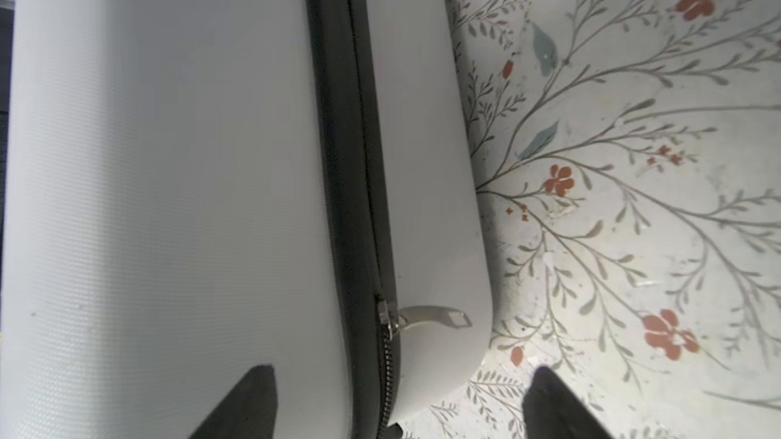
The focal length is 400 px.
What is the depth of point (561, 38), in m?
0.204
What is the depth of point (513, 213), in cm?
22.4
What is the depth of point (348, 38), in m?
0.173
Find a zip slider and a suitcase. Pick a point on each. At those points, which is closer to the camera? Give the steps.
Zip slider: at (395, 318), depth: about 15.7 cm
Suitcase: at (243, 218), depth: about 13.1 cm
Compare the depths: 13.1 < 15.7
Closer to the camera: suitcase
